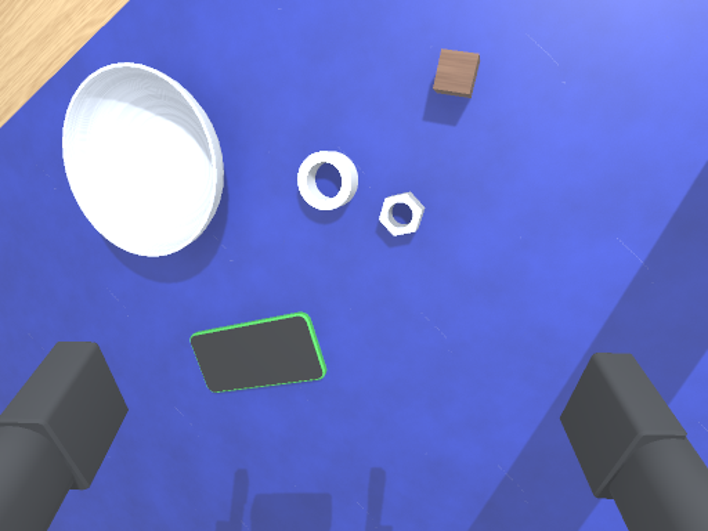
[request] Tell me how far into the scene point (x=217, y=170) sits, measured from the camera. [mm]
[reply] 357 millimeters
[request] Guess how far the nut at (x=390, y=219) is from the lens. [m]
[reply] 0.359 meters
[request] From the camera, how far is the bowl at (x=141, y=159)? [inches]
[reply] 16.8 inches
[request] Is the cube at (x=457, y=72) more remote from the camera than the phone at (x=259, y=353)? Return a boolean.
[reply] false
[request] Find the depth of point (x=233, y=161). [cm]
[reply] 40.2 centimeters
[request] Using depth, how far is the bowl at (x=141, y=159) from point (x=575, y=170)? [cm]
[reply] 39.8 centimeters
